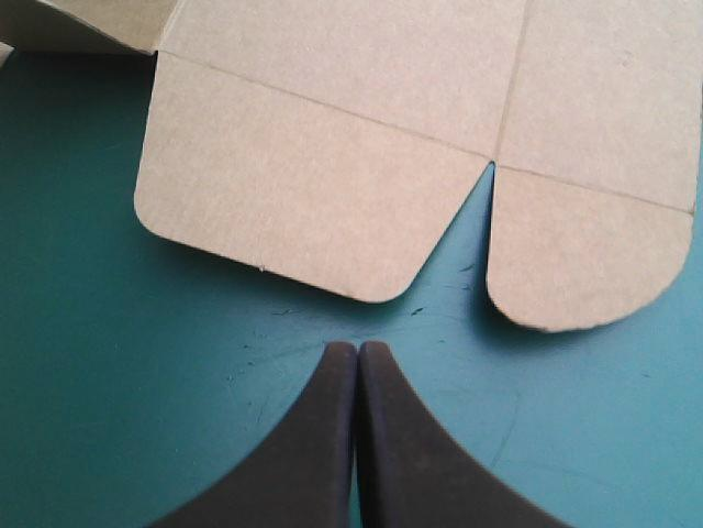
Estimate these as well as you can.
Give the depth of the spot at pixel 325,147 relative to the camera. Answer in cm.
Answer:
27.0 cm.
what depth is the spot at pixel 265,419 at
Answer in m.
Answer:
0.228 m.
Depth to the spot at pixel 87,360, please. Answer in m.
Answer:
0.239 m.
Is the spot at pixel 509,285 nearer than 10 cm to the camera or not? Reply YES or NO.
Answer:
NO.
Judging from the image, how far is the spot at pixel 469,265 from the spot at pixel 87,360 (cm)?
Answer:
17.6 cm.
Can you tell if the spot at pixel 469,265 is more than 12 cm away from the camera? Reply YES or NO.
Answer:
YES.
